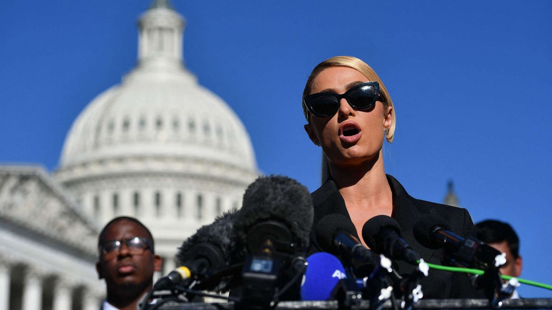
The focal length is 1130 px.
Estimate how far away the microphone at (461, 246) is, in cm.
390.4
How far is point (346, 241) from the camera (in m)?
4.176
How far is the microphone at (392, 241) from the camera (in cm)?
407.8
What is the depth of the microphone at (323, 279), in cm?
408.6
